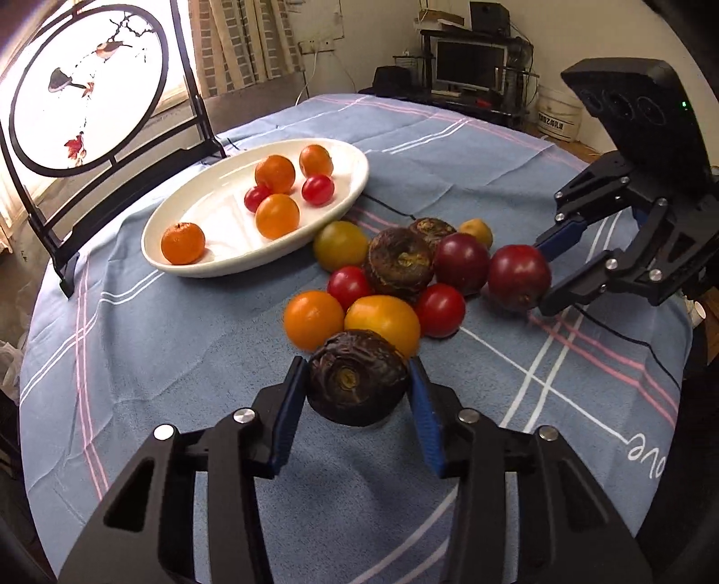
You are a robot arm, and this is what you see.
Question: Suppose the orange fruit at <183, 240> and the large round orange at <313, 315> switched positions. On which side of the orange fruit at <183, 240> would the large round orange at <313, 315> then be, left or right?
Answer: Left.

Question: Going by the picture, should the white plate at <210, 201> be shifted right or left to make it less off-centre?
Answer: Right.

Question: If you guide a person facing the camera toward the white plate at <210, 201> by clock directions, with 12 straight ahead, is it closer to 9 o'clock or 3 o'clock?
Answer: 3 o'clock.

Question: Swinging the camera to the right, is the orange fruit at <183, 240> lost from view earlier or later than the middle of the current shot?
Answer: Earlier.

